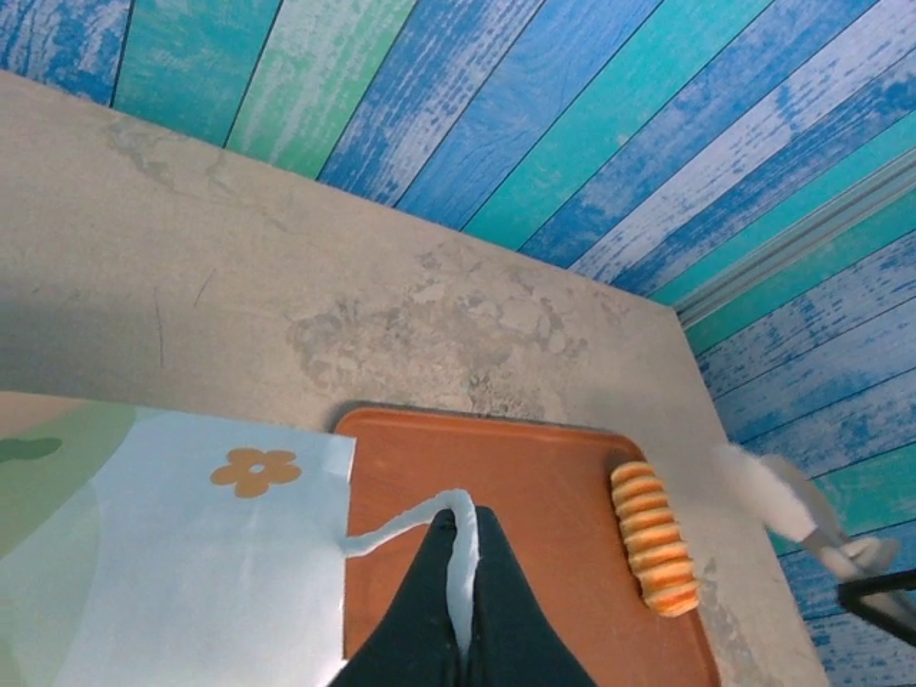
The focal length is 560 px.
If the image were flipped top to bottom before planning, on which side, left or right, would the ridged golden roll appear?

right

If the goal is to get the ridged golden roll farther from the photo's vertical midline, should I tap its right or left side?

left

